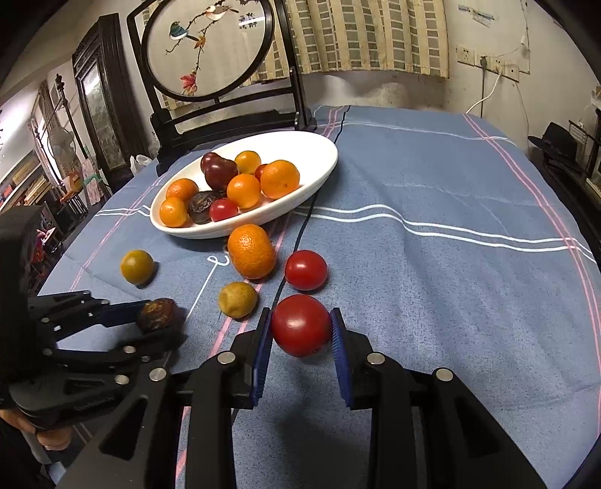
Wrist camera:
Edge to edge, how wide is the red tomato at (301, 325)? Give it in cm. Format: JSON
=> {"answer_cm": 2.9}
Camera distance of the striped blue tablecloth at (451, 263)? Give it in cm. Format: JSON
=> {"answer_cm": 16.3}
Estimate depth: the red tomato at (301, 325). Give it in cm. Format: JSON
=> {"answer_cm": 10.3}
